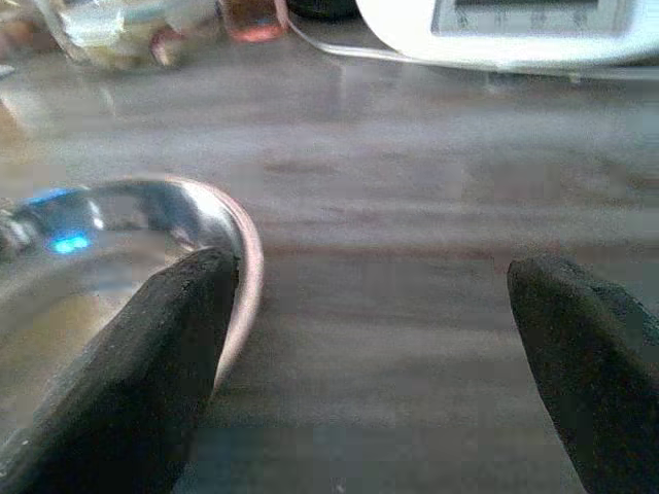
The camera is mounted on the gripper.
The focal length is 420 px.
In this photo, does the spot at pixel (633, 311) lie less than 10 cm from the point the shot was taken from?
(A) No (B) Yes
B
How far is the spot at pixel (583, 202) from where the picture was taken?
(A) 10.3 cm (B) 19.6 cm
B
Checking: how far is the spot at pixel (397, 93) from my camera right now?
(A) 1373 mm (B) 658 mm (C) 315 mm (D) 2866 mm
C
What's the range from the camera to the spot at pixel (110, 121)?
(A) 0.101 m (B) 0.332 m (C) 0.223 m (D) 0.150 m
B
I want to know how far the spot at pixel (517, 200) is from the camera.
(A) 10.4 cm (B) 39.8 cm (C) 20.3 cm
C
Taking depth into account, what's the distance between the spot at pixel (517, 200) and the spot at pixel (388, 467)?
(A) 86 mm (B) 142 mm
B
